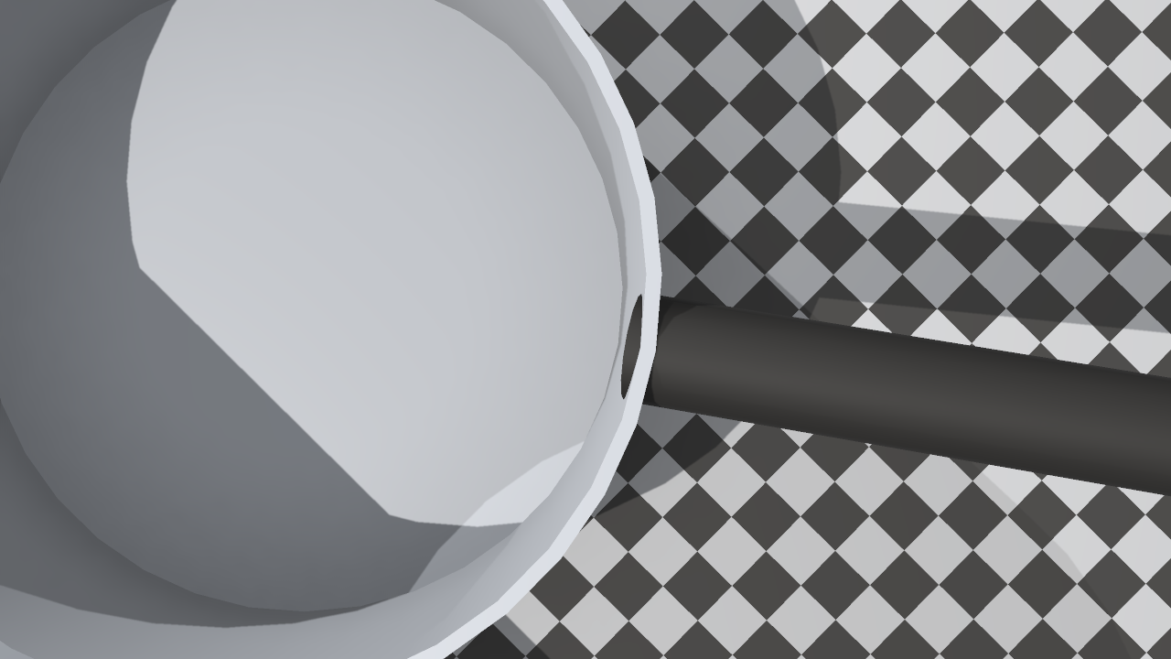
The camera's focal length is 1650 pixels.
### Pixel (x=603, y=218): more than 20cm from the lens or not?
Yes

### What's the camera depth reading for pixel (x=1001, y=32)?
41.4cm

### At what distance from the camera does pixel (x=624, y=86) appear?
41.4cm

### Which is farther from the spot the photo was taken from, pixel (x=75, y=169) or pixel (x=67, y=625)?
Pixel (x=75, y=169)

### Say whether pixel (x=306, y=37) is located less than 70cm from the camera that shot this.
Yes

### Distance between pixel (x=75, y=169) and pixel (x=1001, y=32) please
23.3cm

